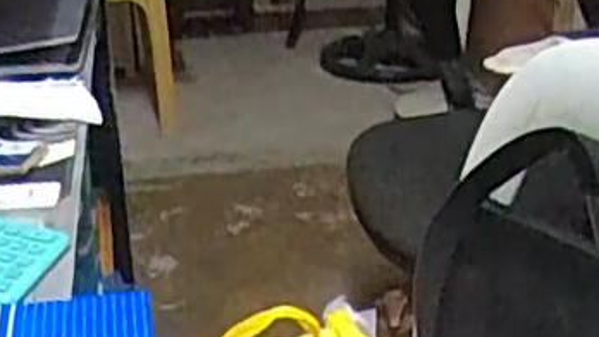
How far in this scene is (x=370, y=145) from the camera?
1667 mm

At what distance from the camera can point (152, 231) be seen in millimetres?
2191

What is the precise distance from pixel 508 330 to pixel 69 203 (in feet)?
1.204

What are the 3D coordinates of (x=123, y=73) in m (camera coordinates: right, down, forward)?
(-0.477, -0.258, 2.784)

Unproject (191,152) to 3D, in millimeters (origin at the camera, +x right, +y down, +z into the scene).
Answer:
(-253, -38, 2435)

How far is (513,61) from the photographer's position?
1244mm

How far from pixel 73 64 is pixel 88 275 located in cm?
34.8

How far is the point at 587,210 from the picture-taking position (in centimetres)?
86.6

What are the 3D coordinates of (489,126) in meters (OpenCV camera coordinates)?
(0.172, -0.039, 0.968)

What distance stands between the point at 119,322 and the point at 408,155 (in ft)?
3.562

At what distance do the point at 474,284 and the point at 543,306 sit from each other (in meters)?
0.065

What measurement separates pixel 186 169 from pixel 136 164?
0.408 feet

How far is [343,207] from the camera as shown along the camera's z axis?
2.288 metres

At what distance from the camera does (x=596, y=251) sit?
0.855m

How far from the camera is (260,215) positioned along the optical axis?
2273 millimetres

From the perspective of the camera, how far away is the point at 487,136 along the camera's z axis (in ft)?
3.162

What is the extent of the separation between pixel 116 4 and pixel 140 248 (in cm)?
68.4

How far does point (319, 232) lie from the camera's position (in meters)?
2.218
